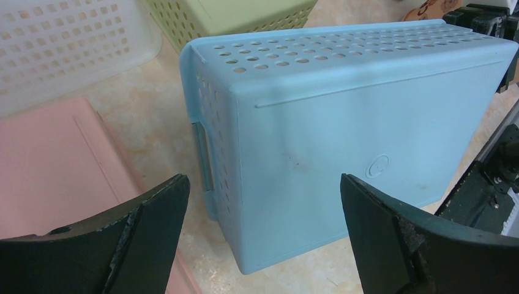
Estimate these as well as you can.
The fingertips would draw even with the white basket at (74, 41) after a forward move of 17.0 centimeters.
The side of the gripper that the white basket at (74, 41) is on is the left.
